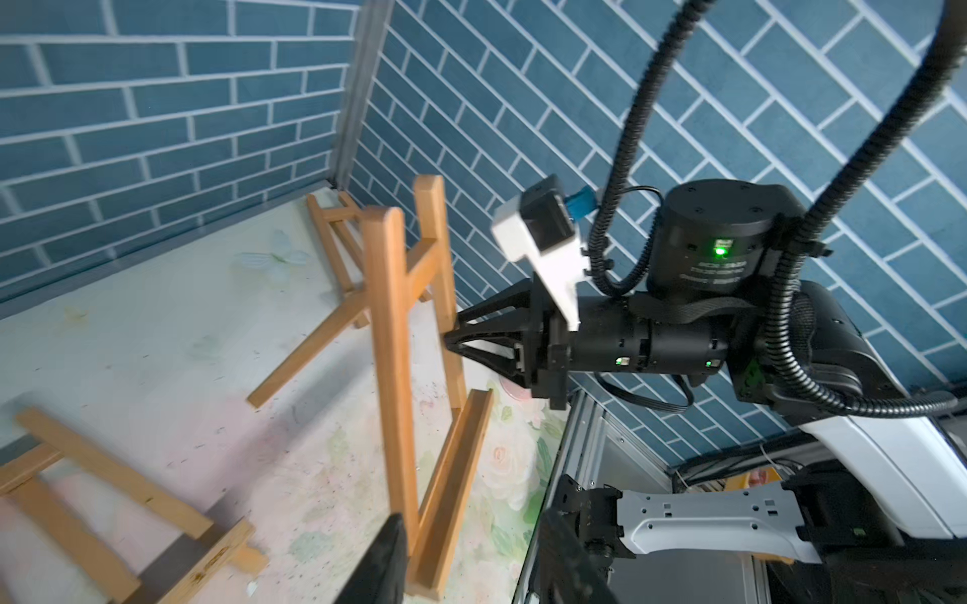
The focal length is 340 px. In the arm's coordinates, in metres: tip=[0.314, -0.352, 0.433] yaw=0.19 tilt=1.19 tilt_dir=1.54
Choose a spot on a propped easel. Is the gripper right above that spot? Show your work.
Propped easel: pixel (173, 510)
Where the gripper would land: (295, 583)
Offset right in the picture ≈ -0.139 m
Offset up in the picture ≈ 0.055 m
Picture right, in the arm's axes = (cos(yaw), sin(yaw)) = (cos(0.19), sin(0.19)) = (0.982, 0.189)
Picture up, in the arm's axes = (-sin(yaw), cos(yaw)) = (-0.189, 0.982)
Move = offset right × picture right + offset up × picture up = -0.139 × (0.982, 0.189) + 0.055 × (-0.189, 0.982) = (-0.147, 0.028) m
Goal = tip + move = (0.314, -0.352) + (-0.147, 0.028) = (0.167, -0.324) m
Distance to move = √((-0.147)² + 0.028²) = 0.150 m
Lined up (within 0.02 m)? 0.150 ≥ 0.02, so no
